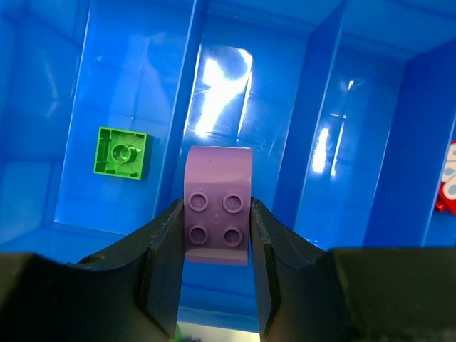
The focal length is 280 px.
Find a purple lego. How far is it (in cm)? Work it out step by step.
Location: (217, 206)
Edge pixels: (215, 263), (218, 147)
Apparent size = sqrt((218 - 215)^2 + (263 - 147)^2) = 116 px
True size: about 5.8 cm
Distance from the camera = focal length * true size / apparent size = 280 * 5.8 / 116 = 14.0 cm
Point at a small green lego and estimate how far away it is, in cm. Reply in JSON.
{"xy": [121, 152], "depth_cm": 19.1}
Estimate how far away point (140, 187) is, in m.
0.209
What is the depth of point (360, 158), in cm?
22.1
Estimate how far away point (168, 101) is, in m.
0.206
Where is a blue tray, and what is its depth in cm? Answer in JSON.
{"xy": [313, 107], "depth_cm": 16.9}
